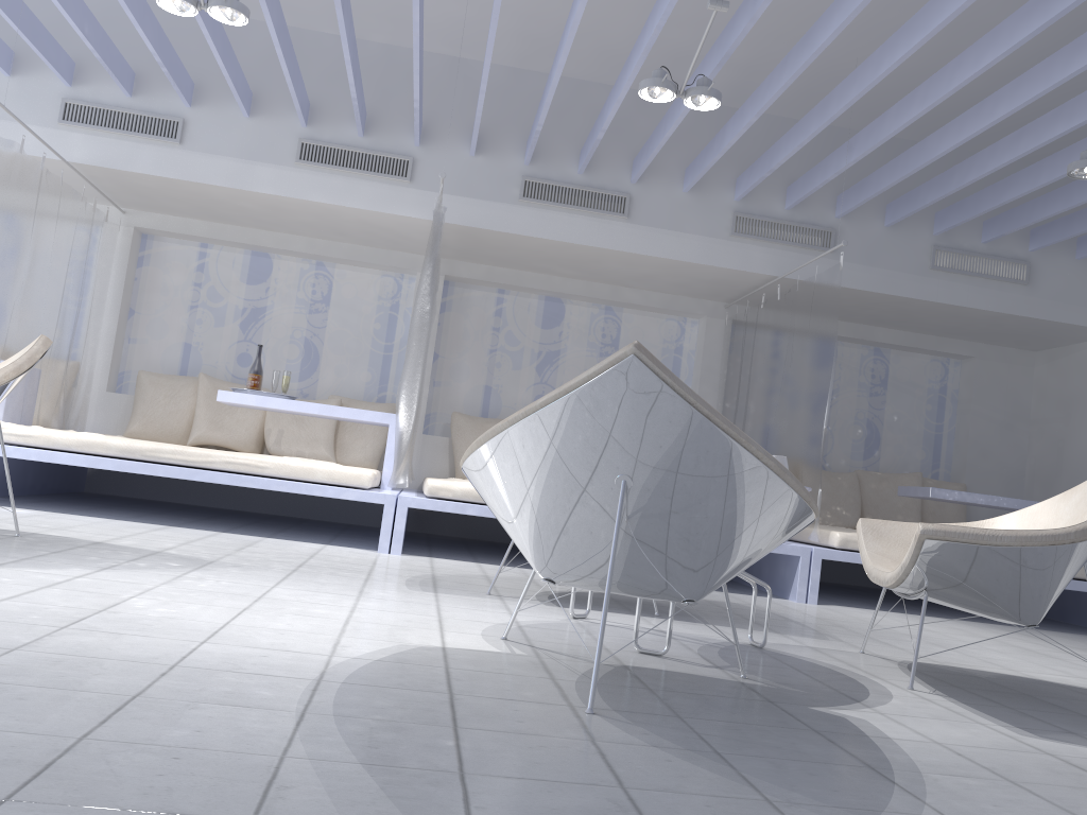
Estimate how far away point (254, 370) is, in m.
5.667
